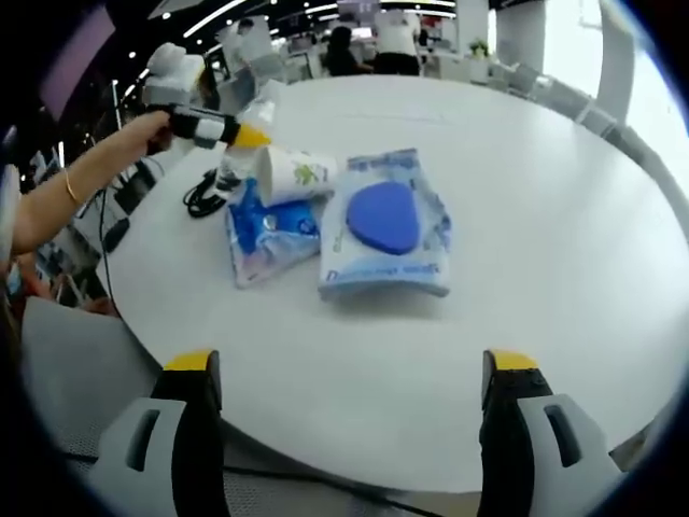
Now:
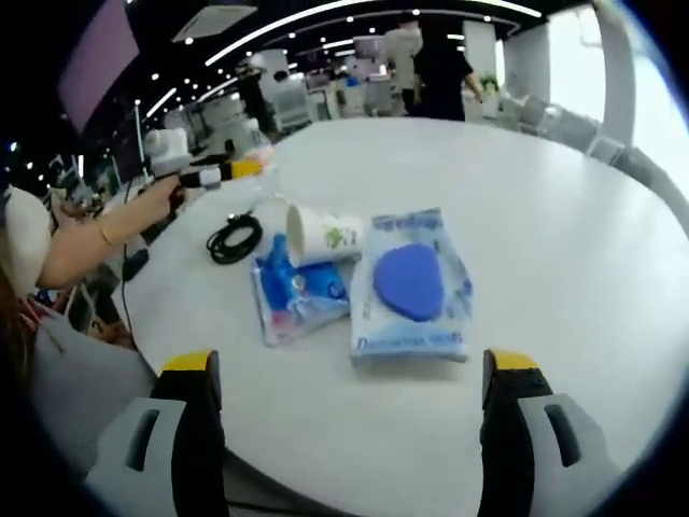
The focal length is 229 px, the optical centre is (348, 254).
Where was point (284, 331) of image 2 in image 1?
[255, 271]
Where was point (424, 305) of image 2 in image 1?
[399, 238]
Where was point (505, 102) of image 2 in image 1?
[495, 68]
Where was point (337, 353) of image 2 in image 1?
[309, 291]
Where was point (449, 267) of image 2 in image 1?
[426, 203]
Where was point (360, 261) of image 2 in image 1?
[332, 198]
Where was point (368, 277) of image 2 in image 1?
[341, 212]
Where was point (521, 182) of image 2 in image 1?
[505, 135]
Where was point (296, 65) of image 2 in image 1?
[278, 30]
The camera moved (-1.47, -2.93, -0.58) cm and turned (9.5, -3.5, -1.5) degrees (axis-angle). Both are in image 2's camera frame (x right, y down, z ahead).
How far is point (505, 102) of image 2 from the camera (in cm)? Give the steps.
In image 1: (495, 68)
Lens distortion: too large to triangulate
Estimated depth ≈ 195.8 cm
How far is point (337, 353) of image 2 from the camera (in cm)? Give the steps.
In image 1: (309, 291)
Lens distortion: too large to triangulate
Estimated depth ≈ 20.7 cm
